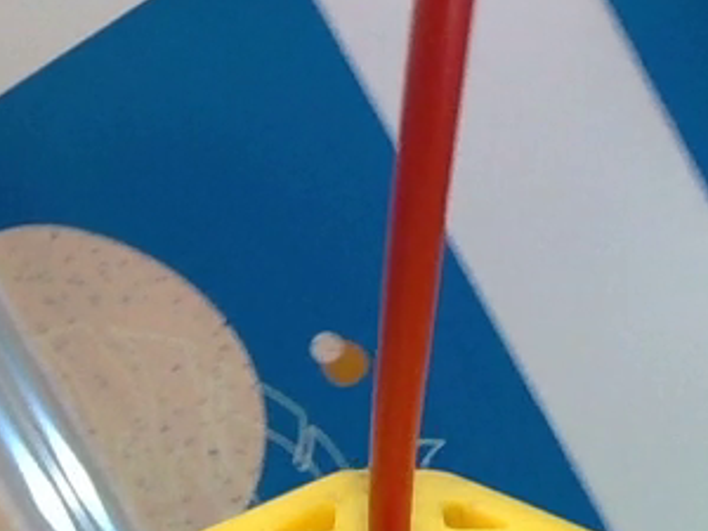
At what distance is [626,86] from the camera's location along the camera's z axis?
0.44 metres

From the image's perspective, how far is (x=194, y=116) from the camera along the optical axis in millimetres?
494

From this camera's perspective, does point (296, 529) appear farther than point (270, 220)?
No

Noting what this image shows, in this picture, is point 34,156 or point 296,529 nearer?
point 296,529

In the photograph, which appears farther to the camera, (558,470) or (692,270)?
(558,470)

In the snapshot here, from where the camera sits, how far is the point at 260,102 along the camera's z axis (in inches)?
19.03

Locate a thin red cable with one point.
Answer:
(437, 86)

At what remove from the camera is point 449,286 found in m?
0.49

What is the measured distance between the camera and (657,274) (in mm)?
458

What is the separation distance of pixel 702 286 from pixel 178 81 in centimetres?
28.9

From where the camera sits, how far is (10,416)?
543 mm

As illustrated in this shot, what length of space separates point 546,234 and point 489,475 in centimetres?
13.7

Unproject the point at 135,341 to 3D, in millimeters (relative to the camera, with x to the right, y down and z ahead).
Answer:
(-124, 42, 538)

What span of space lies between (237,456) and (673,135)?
297 millimetres

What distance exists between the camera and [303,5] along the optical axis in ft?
1.52

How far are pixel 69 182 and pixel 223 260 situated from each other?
9.8 cm

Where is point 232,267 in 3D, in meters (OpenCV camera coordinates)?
(-0.066, 0.001, 0.512)

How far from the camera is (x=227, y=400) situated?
0.53 m
